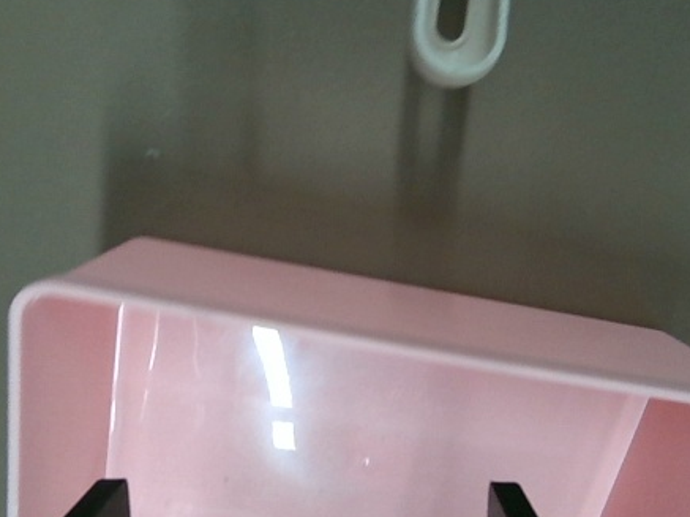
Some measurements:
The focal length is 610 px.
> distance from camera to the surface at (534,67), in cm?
29.6 cm
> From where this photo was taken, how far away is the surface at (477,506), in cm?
36.3 cm
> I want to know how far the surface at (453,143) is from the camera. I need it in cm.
30.4 cm
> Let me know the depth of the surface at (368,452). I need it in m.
0.350 m
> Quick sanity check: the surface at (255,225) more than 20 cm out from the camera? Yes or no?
Yes
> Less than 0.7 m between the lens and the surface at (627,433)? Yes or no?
Yes
